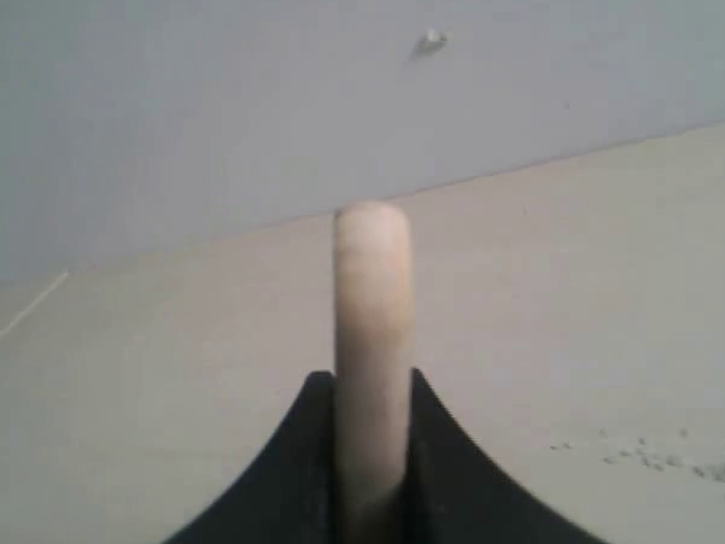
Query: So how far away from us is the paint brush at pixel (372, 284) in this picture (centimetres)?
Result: 7.9 centimetres.
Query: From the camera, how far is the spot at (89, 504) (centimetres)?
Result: 36.0 centimetres.
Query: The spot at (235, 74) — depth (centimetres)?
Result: 51.6 centimetres.
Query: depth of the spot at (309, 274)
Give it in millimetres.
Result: 490 millimetres.
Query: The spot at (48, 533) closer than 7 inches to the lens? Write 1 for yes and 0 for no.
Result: 0
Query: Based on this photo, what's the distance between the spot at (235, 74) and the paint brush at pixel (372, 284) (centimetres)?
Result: 48.4 centimetres.
